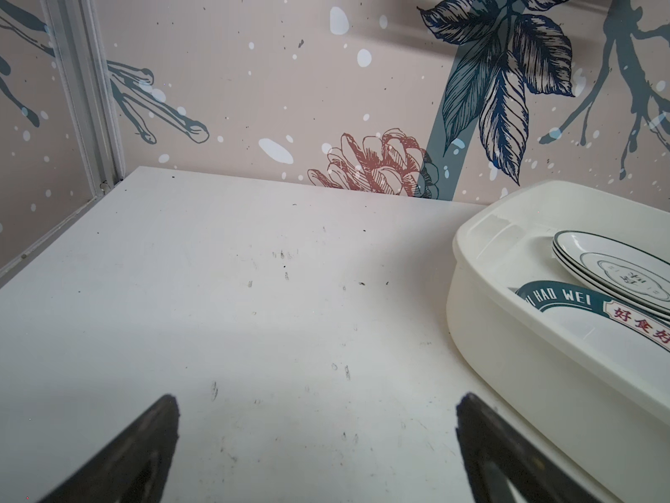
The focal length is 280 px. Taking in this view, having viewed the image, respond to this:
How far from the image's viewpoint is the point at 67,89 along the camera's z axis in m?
0.356

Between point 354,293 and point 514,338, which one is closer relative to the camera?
point 514,338

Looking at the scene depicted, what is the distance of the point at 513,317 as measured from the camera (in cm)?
18.9

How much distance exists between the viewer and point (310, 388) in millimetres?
207

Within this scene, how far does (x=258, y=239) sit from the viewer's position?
34.7cm

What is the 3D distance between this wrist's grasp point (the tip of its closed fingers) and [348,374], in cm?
13.5

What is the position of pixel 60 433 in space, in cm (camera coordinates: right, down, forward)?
(-15.7, 9.7, 15.2)

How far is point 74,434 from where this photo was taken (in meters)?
0.154

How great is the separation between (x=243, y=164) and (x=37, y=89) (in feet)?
0.874

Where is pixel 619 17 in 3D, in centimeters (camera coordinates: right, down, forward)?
(46.3, -35.7, 48.6)

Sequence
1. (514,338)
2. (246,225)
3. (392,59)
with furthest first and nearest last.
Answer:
(392,59) > (246,225) > (514,338)

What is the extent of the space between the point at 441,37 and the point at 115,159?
21.78 inches

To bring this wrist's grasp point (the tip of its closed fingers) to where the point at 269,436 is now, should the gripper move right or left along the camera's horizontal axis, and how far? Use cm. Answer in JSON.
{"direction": "left", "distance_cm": 3.5}

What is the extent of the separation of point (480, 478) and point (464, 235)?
0.615ft

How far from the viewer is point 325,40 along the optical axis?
42.5 cm

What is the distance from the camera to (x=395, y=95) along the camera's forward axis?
48.6cm

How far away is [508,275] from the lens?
384 millimetres

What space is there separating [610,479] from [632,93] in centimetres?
67.1

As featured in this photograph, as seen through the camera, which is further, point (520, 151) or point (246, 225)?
point (520, 151)

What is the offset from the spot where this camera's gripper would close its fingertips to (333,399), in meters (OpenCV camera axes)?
(0.006, 0.050, 0.110)

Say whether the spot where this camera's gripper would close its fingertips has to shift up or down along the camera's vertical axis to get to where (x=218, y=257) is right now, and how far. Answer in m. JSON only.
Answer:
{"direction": "up", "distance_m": 0.043}

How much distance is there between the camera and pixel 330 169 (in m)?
0.524

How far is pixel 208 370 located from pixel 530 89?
648 mm

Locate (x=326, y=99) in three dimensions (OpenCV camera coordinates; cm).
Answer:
(-1.6, -23.7, 46.7)

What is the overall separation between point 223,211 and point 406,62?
1.207ft

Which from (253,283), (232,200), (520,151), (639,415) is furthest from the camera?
(520,151)
